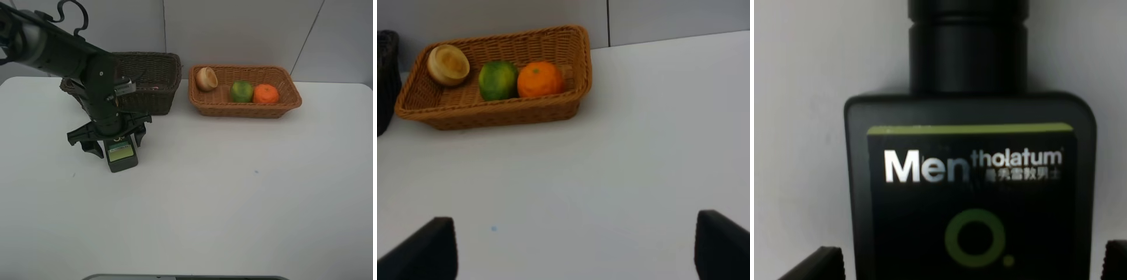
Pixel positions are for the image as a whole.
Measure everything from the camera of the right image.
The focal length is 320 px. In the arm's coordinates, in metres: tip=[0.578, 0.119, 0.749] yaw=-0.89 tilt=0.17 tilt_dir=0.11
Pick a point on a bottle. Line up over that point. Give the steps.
Bottle: at (973, 195)
Spot straight below the gripper: (976, 250)
Offset right in the image ~ -0.006 m
Offset up in the image ~ 0.032 m
Image right, in the arm's axes = (cos(yaw), sin(yaw)) = (cos(-0.89), sin(-0.89)) = (0.629, -0.777)
Image up, in the arm's axes = (-sin(yaw), cos(yaw)) = (0.777, 0.629)
Move = offset right * image right + offset up * image up = -0.006 * (0.629, -0.777) + 0.032 * (0.777, 0.629) = (0.021, 0.025) m
Goal = tip + move = (0.578, 0.119) + (0.021, 0.025) = (0.599, 0.144) m
Length of the move = sqrt(0.021**2 + 0.025**2) = 0.033 m
Lined up before the move (within 0.02 m)? 0.033 >= 0.02, so no
